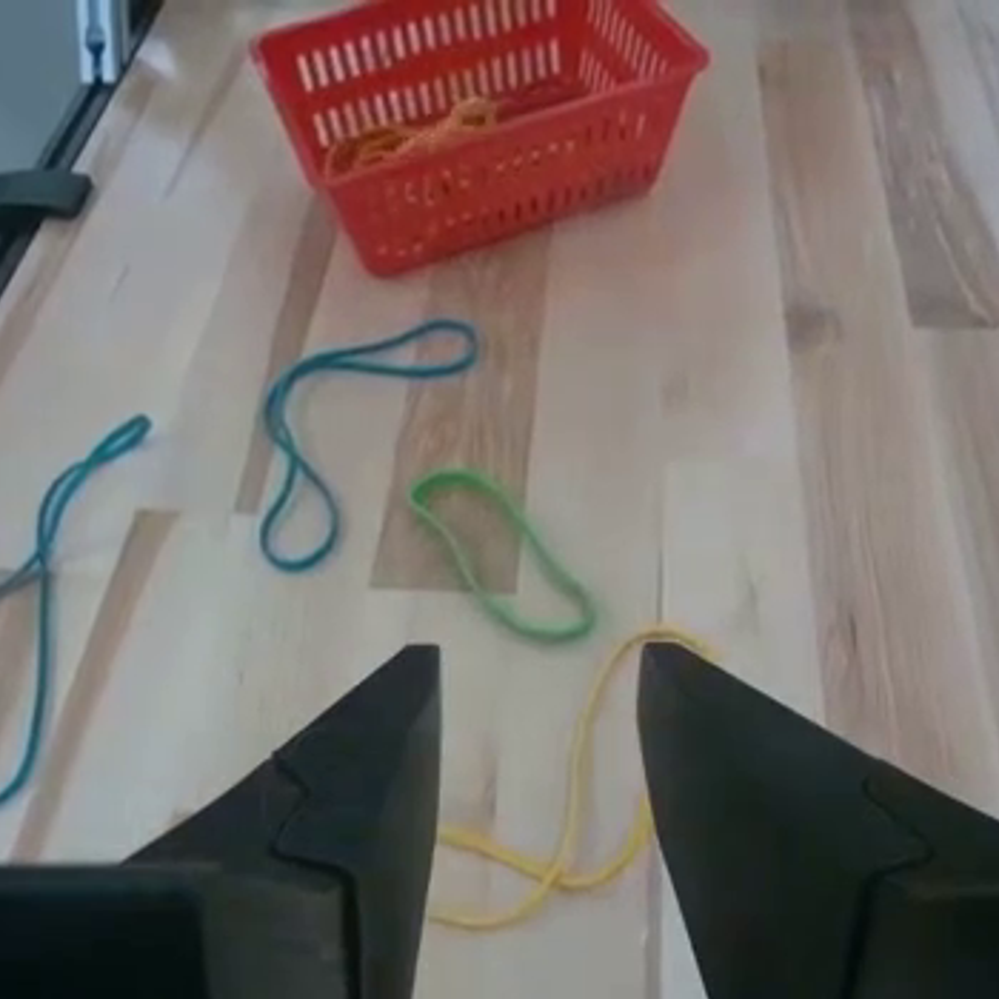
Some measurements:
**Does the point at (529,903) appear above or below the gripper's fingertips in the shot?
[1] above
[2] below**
2

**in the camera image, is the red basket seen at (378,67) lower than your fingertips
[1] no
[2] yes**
1

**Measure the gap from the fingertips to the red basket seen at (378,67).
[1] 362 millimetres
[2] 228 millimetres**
1

